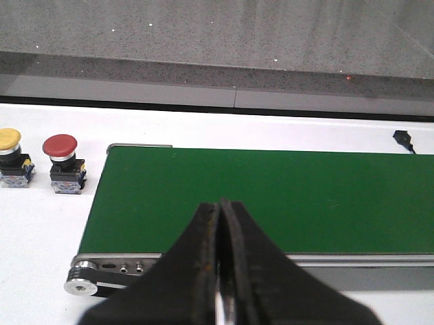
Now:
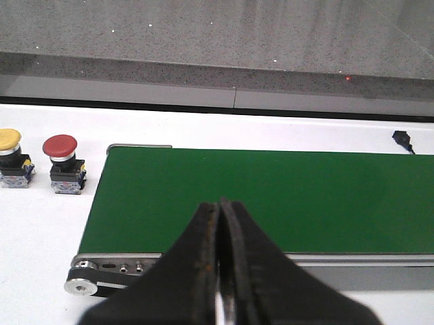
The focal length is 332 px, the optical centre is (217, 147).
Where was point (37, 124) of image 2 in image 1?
[37, 123]
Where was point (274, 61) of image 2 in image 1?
[275, 60]
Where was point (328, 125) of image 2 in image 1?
[329, 125]
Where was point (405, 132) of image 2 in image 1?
[405, 132]
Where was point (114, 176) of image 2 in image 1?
[115, 176]
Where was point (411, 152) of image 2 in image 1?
[411, 152]
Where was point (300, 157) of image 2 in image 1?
[301, 157]
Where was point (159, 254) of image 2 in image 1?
[159, 254]
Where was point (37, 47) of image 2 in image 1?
[37, 46]
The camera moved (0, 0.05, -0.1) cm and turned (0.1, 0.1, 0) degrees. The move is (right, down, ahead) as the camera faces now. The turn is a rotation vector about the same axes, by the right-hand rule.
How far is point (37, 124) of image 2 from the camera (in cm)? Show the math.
Match in image 1: (37, 123)
Lens distortion: small
Corrected for the turn = (37, 123) rotated by (-0.1, -0.1, 0) degrees = (36, 124)
Shift in x = 36 - 37 = -1 px, too small to triangulate
Estimated depth ≈ 54.7 cm
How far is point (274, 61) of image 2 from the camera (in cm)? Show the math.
Match in image 1: (275, 60)
Lens distortion: small
Corrected for the turn = (275, 60) rotated by (-0.1, -0.1, 0) degrees = (274, 61)
Shift in x = 274 - 274 = 0 px, too small to triangulate
Estimated depth ≈ 57.7 cm
